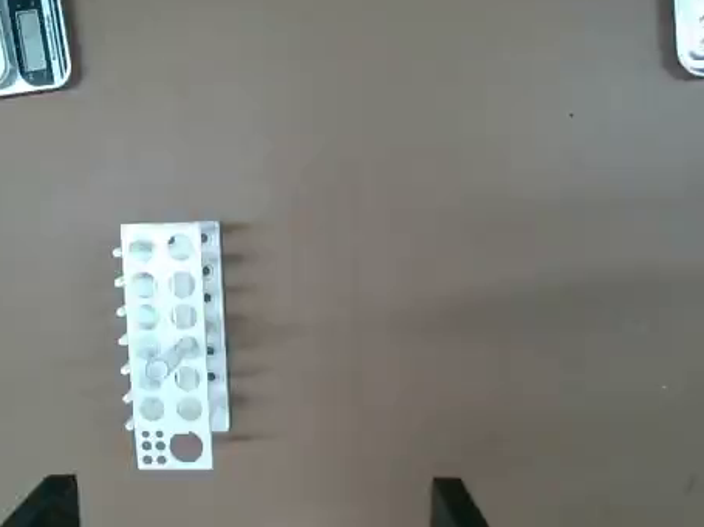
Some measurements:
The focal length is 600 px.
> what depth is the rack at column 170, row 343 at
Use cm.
~53.4 cm
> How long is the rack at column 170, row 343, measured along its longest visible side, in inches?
~8.8 in
